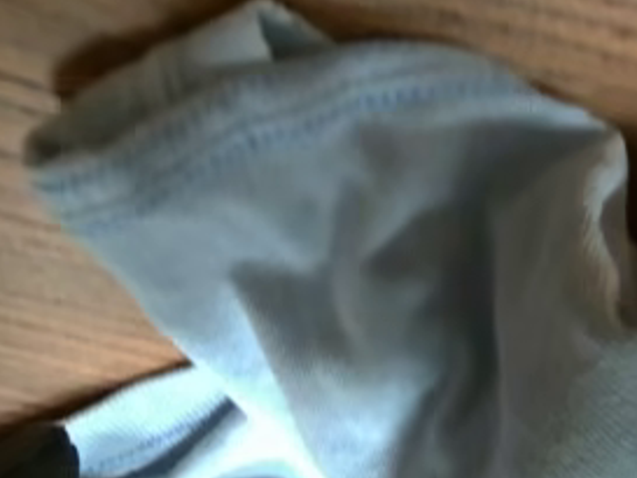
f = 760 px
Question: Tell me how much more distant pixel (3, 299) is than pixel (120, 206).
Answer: Around 32 mm deeper.

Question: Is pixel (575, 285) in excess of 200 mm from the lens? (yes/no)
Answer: no

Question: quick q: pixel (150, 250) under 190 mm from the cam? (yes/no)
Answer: yes

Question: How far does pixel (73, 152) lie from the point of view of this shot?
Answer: Close to 114 mm.

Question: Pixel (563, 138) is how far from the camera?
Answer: Roughly 119 mm.

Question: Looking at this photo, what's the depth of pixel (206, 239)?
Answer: 124 mm from the camera.

